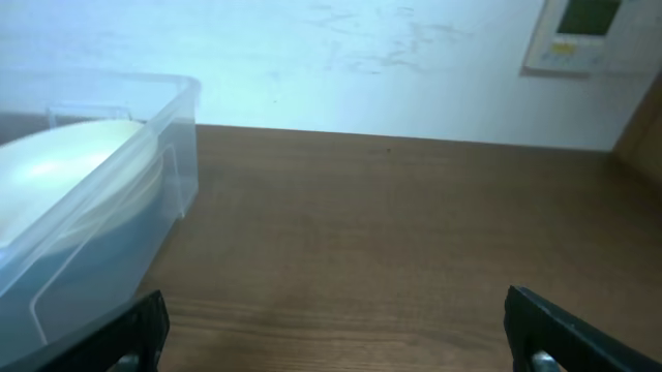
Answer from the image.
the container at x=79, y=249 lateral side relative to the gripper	Left.
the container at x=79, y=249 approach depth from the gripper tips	3.8 inches.
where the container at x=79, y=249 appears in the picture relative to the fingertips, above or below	Above.
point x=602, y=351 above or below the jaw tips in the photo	Below.
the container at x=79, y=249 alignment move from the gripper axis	6.0 inches left, then 1.9 inches down.
